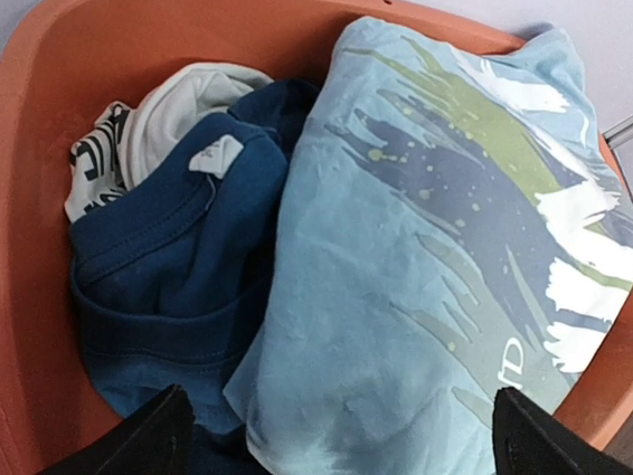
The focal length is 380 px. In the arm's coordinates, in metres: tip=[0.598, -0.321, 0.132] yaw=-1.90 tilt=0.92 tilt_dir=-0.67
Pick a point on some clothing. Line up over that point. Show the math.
Clothing: at (459, 229)
Where the gripper would land: (336, 411)
Error right in the picture ≈ 0.036 m
Error up in the picture ≈ 0.056 m
Picture right, in the arm's axes = (cos(yaw), sin(yaw)) = (cos(-1.90), sin(-1.90)) = (-0.323, -0.946)
Picture up, in the arm's axes = (-sin(yaw), cos(yaw)) = (0.946, -0.323)
Move = error right × picture right + error up × picture up = 0.036 × (-0.323, -0.946) + 0.056 × (0.946, -0.323) = (0.041, -0.052) m
New position = tip + move = (0.598, -0.321) + (0.041, -0.052) = (0.639, -0.373) m
Distance to move = √(0.041² + (-0.052)²) = 0.066 m
Lined up to begin with (within 0.02 m)? 0.066 ≥ 0.02, so no
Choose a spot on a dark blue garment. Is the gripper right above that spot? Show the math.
Dark blue garment: at (173, 262)
Where the gripper would land: (336, 411)
Error right in the picture ≈ -0.050 m
Error up in the picture ≈ 0.044 m
Picture right, in the arm's axes = (cos(yaw), sin(yaw)) = (cos(-1.90), sin(-1.90)) = (-0.323, -0.946)
Picture up, in the arm's axes = (-sin(yaw), cos(yaw)) = (0.946, -0.323)
Move = error right × picture right + error up × picture up = -0.050 × (-0.323, -0.946) + 0.044 × (0.946, -0.323) = (0.058, 0.033) m
New position = tip + move = (0.598, -0.321) + (0.058, 0.033) = (0.656, -0.288) m
Distance to move = √(0.058² + 0.033²) = 0.067 m
Lined up (within 0.02 m)? 0.067 ≥ 0.02, so no
